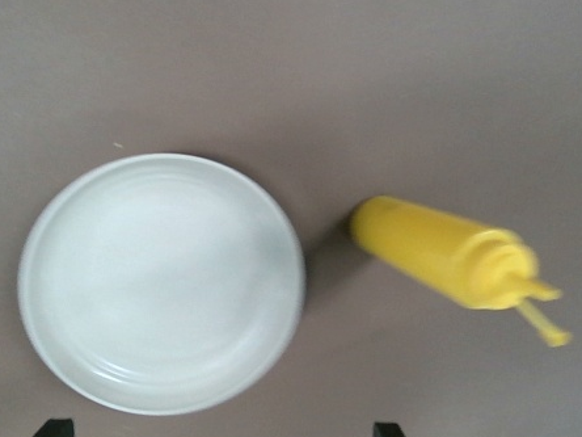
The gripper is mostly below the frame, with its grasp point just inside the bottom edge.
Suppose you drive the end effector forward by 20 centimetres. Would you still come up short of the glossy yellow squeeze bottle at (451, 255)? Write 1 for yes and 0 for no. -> 0
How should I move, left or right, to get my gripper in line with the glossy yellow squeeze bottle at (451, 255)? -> right
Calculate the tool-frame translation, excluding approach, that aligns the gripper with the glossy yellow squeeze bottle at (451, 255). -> 12.1 centimetres right and 4.1 centimetres up
